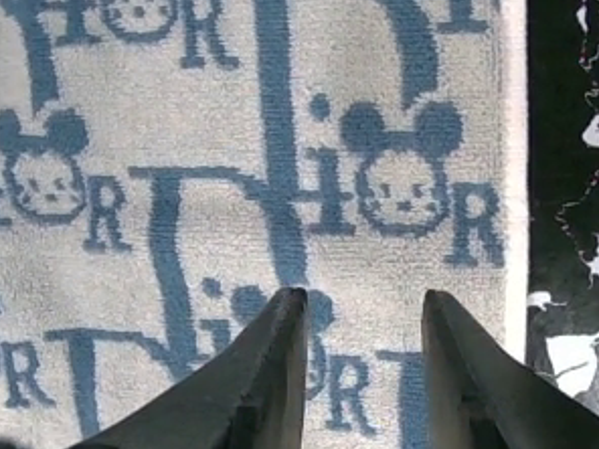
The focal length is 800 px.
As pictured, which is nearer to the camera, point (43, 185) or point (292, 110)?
point (292, 110)

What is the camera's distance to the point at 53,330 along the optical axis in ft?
0.876

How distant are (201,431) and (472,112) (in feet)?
0.462

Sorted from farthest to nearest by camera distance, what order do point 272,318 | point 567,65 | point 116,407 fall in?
point 116,407 → point 567,65 → point 272,318

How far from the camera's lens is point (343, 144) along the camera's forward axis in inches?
8.58

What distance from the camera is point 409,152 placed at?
21.2 cm

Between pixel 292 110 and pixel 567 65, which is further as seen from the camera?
pixel 292 110

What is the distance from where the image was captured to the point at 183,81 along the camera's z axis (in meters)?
0.231

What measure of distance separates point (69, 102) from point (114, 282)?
2.24 inches

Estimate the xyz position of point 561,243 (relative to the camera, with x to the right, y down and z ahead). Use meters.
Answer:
(0.069, 0.005, 0.203)

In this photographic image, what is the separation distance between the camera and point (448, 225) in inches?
8.39

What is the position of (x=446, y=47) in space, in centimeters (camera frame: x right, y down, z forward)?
(3.8, -4.6, 20.1)

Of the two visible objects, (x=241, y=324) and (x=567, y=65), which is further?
(x=241, y=324)

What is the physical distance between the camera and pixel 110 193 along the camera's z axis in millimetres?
249

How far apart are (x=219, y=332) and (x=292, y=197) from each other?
0.162ft

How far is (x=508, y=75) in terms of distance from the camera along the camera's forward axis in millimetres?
197

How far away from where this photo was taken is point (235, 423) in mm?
87

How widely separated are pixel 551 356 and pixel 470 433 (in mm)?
139

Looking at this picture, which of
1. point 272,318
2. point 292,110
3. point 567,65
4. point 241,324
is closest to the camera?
point 272,318

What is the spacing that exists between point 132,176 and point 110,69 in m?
0.032

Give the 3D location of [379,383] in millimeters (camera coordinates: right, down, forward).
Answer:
(24, 46, 231)

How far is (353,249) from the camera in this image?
224 millimetres

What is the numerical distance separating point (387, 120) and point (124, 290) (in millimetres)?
101
